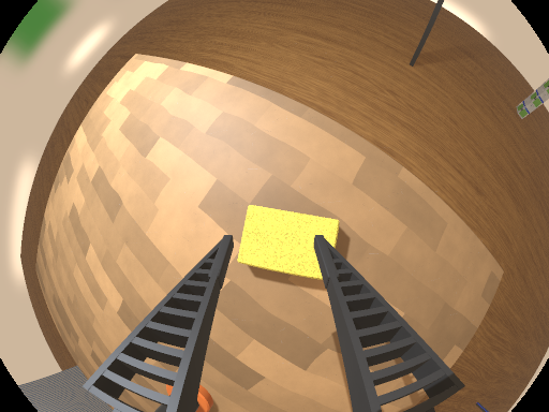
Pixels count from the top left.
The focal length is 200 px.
### What's the camera's distance to the sponge at (x=284, y=240)? Answer in meters. Roughly is fine. Leave out the unit.
0.22

### Can you estimate how far the sponge at (x=284, y=240) is from the point at (x=181, y=46)? Answer in meters. Roughly is fine. Leave out the unit.
2.10

### i need the depth for the point at (x=265, y=191)
Answer in meters. Roughly is fine. Leave out the unit.
0.26

### How far is the point at (x=262, y=79) from me, looking through this camera? Answer in meters. Roughly is fine. Leave out the unit.
1.04

### I need to know if the point at (x=342, y=222) is closer than 0.58 meters to the camera. Write 1 for yes and 0 for no.
1

### Estimate the true distance between the point at (x=342, y=222) and the point at (x=349, y=199). Answer in meters. Roughly is fine. Leave out the unit.
0.03

### Estimate the distance between the camera and the point at (x=129, y=112). Answer in meters. Roughly is fine. Leave out the unit.
0.34

### For this image, determine the depth of the point at (x=313, y=185). Answer in meters. Roughly is fine. Leave out the unit.
0.25

